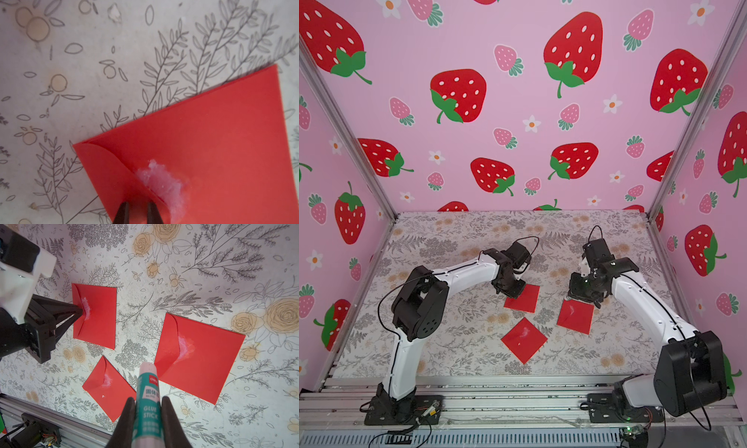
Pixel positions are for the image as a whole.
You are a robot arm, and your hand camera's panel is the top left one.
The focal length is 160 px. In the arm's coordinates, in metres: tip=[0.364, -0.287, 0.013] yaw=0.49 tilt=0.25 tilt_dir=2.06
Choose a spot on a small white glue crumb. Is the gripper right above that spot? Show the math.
Small white glue crumb: pixel (115, 14)
Where the gripper would land: (142, 208)
Error right in the image ~ -0.012 m
Error up in the image ~ 0.096 m
Image right, in the arm's axes = (cos(yaw), sin(yaw)) = (cos(0.49), sin(0.49)) = (0.882, 0.471)
Image up, in the arm's axes = (-sin(yaw), cos(yaw)) = (-0.471, 0.882)
Move = error right * image right + error up * image up = -0.012 * (0.882, 0.471) + 0.096 * (-0.471, 0.882) = (-0.056, 0.079) m
Target = tip + move = (0.364, -0.287) + (-0.056, 0.079) = (0.308, -0.208) m
Distance to move = sqrt((-0.056)**2 + 0.079**2) = 0.097 m
Lined up (within 0.02 m)? 0.097 >= 0.02, so no
